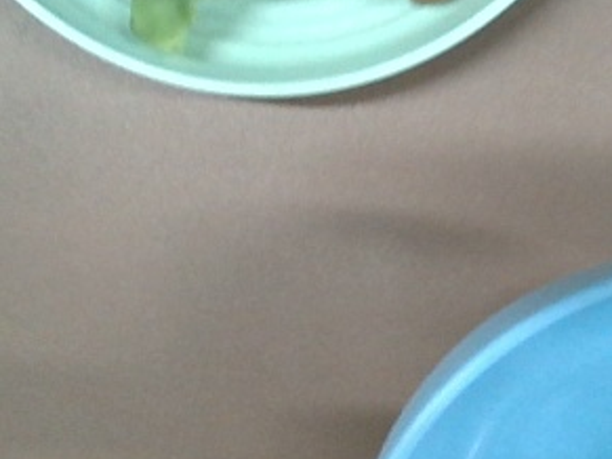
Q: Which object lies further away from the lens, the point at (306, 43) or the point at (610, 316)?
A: The point at (306, 43), I'd say.
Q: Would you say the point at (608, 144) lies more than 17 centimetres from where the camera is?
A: Yes.
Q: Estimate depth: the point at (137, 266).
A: Depth: 26.5 centimetres.
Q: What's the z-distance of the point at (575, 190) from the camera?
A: Estimated at 23.8 centimetres.
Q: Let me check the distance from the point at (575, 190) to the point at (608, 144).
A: About 1.6 centimetres, straight-line.
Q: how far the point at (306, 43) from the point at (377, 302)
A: My estimate is 8.0 centimetres.
